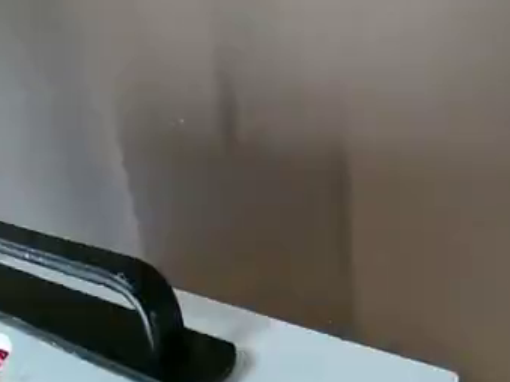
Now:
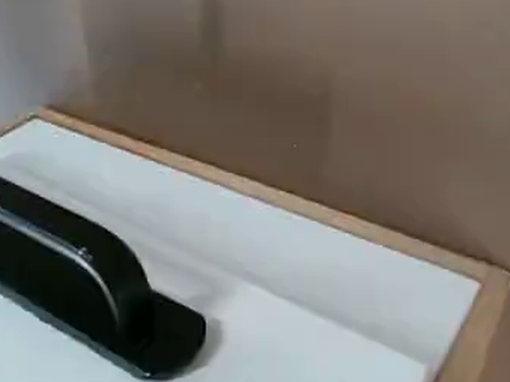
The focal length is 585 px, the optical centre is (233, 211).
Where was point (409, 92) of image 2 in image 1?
[422, 275]
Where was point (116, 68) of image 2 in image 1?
[171, 259]
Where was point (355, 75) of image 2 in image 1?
[375, 263]
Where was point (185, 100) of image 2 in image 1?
[232, 284]
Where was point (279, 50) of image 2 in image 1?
[308, 243]
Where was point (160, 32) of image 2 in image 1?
[208, 230]
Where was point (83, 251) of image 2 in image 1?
moved
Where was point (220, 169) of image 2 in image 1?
hidden
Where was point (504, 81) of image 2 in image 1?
[499, 265]
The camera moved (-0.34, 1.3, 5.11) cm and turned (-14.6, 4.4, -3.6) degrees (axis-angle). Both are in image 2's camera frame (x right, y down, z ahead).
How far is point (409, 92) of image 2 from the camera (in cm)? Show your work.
Same point in image 1: (422, 275)
Lens distortion: small
Corrected for the turn = (422, 275) rotated by (14.6, -4.4, 3.6) degrees = (374, 136)
Disparity in y = 136 - 92 = 44 px
Pixels from centre = 136 - 211 = -75 px
Depth = (focal length × move down - pixels from centre × move ahead) / disparity = (585 × 1.3 - (-75) × 5.11) / 44 = (760.5 - (-383.25)) / 44 = 1143.75 / 44 = 26.0 cm
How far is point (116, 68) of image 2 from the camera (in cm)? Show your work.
Same point in image 1: (171, 259)
Lens distortion: small
Corrected for the turn = (171, 259) rotated by (14.6, -4.4, 3.6) degrees = (126, 103)
Disparity in y = 103 - 68 = 35 px
Pixels from centre = 103 - 211 = -108 px
Depth = (focal length × move down - pixels from centre × move ahead) / disparity = (585 × 1.3 - (-108) × 5.11) / 35 = (760.5 - (-551.88)) / 35 = 1312.38 / 35 = 37.5 cm
